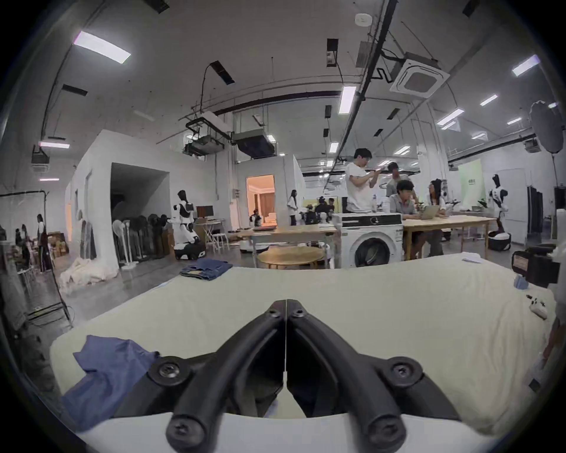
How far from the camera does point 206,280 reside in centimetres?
80.2

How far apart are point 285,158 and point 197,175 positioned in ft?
10.978

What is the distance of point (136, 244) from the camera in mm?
3269

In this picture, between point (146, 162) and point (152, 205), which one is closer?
point (146, 162)

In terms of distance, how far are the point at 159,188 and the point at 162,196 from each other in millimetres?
333

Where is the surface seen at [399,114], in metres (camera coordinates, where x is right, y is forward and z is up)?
(5.386, 5.386, 5.212)

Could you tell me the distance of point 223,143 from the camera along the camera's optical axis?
5.611m

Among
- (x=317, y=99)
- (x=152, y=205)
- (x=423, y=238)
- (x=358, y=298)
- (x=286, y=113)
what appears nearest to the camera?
(x=358, y=298)

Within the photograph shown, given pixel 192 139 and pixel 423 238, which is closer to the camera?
pixel 423 238

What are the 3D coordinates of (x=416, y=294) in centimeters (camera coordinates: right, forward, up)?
(52.3, 48.7, -26.3)

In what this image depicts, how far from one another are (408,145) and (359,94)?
438.1 cm

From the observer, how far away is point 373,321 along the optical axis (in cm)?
40.7

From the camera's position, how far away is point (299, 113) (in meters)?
6.178

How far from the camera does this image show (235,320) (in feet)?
1.573

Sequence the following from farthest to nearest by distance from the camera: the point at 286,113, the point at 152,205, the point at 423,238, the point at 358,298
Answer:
the point at 286,113, the point at 152,205, the point at 423,238, the point at 358,298

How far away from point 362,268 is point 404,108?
8264 mm

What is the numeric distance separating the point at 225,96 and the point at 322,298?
5.892 m

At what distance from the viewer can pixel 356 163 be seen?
2033 millimetres

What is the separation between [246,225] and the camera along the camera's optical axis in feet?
21.672

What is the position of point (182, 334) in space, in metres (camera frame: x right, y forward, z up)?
(-0.299, 0.374, -0.321)

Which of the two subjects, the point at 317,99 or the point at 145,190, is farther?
the point at 317,99

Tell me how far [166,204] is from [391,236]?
204.40 inches

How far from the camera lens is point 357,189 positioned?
197.7cm
